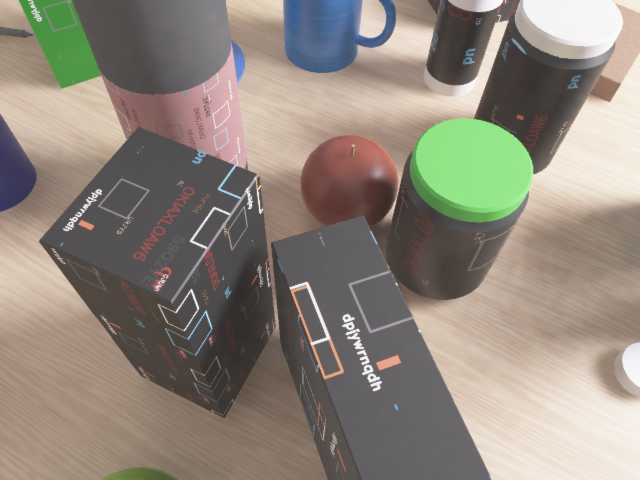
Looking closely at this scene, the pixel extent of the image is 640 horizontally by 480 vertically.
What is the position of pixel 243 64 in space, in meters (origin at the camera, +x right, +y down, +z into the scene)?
(-0.079, -0.181, 0.586)

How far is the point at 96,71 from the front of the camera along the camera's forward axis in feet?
1.874

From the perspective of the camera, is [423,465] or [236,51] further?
[236,51]

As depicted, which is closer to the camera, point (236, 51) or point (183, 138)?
point (183, 138)

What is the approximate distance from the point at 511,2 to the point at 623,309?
0.355 m

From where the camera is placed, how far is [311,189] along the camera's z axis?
17.41 inches

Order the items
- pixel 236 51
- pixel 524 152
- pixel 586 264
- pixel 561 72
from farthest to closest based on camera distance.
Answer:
pixel 236 51 → pixel 586 264 → pixel 561 72 → pixel 524 152

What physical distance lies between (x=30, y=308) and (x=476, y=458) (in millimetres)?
354

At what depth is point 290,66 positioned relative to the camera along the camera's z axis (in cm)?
59.2

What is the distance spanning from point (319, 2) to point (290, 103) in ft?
0.320

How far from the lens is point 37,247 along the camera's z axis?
1.546 ft

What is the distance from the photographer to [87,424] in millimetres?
397

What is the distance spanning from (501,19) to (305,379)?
490 mm

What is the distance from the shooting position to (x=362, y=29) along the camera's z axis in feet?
2.053

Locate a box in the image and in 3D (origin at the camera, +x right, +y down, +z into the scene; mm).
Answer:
(173, 265), at (-64, 11, 251)

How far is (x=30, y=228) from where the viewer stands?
1.578ft

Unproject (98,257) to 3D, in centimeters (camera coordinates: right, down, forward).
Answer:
(-9.8, 0.8, 25.2)

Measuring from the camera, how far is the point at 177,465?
1.262ft
